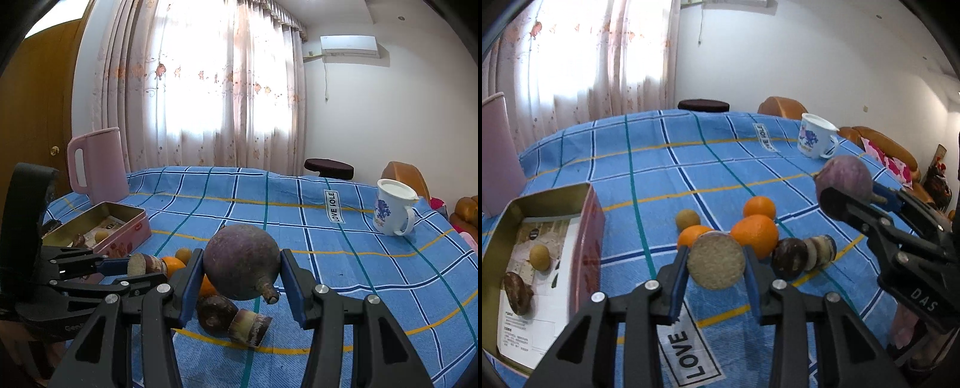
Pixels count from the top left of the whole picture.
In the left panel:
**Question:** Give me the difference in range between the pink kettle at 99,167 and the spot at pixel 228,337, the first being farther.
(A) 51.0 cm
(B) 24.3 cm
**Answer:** B

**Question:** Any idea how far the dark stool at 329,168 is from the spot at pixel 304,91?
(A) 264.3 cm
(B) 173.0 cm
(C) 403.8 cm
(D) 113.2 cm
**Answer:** D

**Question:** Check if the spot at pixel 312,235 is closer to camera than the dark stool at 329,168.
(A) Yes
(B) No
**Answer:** A

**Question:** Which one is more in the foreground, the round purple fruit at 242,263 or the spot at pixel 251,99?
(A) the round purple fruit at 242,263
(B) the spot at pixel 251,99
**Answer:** A

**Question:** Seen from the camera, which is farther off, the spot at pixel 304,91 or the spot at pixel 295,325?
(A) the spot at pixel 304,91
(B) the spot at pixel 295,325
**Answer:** A

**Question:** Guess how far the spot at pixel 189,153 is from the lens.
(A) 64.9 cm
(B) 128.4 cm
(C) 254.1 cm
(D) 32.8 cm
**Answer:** B

